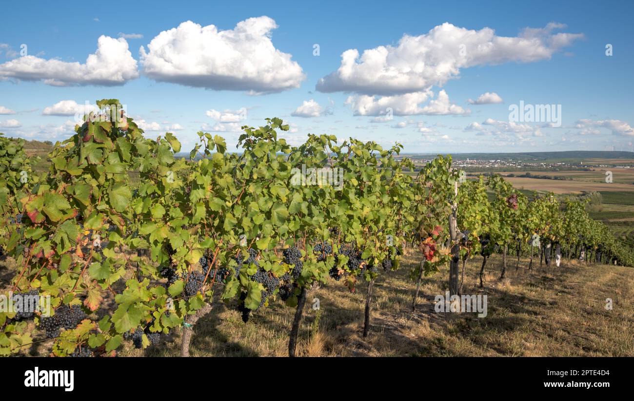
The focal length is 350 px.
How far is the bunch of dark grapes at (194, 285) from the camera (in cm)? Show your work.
Edge pixels: (196, 271), (188, 296)
Physical size ≈ 31.5 cm
Apparent size = √((196 − 188)² + (296 − 271)²) = 26 px
Distance = focal length × physical size ÷ apparent size = 350 × 31.5 ÷ 26 = 424.0 cm
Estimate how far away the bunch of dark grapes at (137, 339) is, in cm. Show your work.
Edge pixels: (139, 327), (137, 348)
Physical size ≈ 27.2 cm
Apparent size = √((139 − 137)² + (348 − 327)²) = 21 px
Distance = focal length × physical size ÷ apparent size = 350 × 27.2 ÷ 21 = 453.3 cm
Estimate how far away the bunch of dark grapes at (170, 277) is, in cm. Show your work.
Edge pixels: (164, 266), (173, 282)
Physical size ≈ 24.8 cm
Apparent size = √((173 − 164)² + (282 − 266)²) = 18 px
Distance = focal length × physical size ÷ apparent size = 350 × 24.8 ÷ 18 = 482.2 cm
